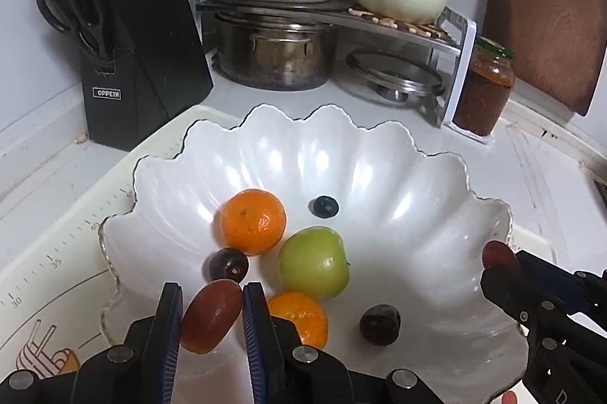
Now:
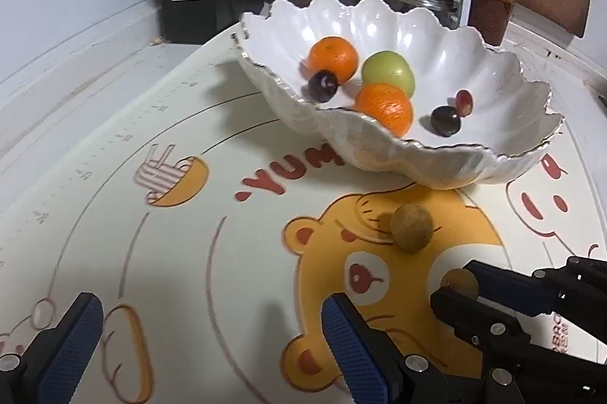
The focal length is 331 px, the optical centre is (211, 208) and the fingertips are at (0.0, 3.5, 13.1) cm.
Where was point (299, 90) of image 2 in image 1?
[200, 269]
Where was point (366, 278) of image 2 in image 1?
out of view
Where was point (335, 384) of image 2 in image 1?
out of view
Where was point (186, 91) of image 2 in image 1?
[84, 238]
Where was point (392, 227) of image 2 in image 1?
out of view
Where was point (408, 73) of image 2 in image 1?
[340, 263]
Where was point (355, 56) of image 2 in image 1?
[281, 221]
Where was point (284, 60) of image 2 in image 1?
[192, 217]
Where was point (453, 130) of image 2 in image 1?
[388, 340]
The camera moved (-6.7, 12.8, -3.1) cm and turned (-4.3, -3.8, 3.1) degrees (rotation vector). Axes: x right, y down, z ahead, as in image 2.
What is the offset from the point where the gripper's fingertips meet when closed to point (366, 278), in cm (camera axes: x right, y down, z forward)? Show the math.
Same point in image 1: out of view, so can't triangulate
Depth by eye: about 16.3 cm
Right of the camera: about 8.4 cm
Down from the camera: about 3.8 cm
Offset = (right, down, depth) - fingertips = (8.4, 3.8, 16.3) - (0.0, 3.5, 13.1) = (8.4, 0.3, 3.2) cm
Between the fingers? no
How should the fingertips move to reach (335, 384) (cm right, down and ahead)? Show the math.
Same point in image 1: out of view, so can't triangulate
Depth by eye: about 13.0 cm
Right of the camera: about 5.7 cm
Down from the camera: about 8.2 cm
Offset = (right, down, depth) - fingertips = (5.7, 8.2, 13.0) - (0.0, 3.5, 13.1) = (5.7, 4.7, -0.1) cm
Between the fingers? no
